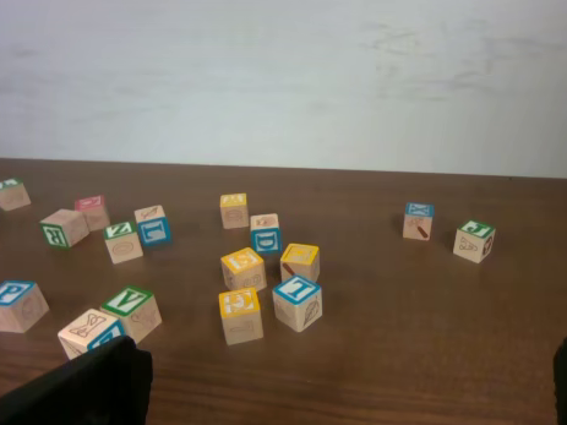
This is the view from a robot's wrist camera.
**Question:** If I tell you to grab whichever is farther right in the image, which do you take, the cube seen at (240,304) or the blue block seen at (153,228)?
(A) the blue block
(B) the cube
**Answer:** B

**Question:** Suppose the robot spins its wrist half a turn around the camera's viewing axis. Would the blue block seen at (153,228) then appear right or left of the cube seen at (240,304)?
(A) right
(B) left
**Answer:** A

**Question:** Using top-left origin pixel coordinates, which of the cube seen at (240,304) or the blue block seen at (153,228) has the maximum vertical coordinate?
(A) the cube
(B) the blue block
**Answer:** A

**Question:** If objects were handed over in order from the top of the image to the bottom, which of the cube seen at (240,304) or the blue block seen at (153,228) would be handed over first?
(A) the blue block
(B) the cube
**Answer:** A

